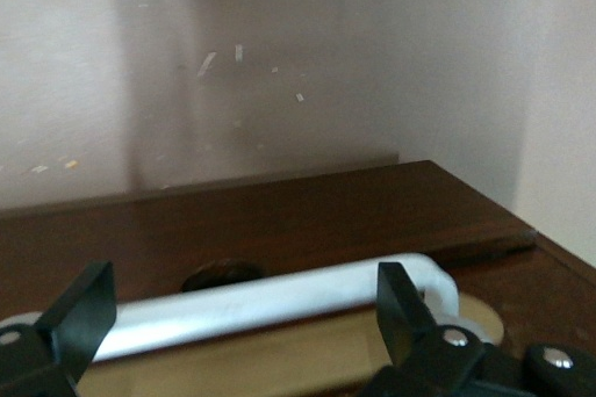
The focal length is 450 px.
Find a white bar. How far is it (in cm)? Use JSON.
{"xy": [155, 324], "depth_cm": 14.7}
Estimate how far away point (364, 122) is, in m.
0.313
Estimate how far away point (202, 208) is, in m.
0.274
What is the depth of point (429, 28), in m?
0.303
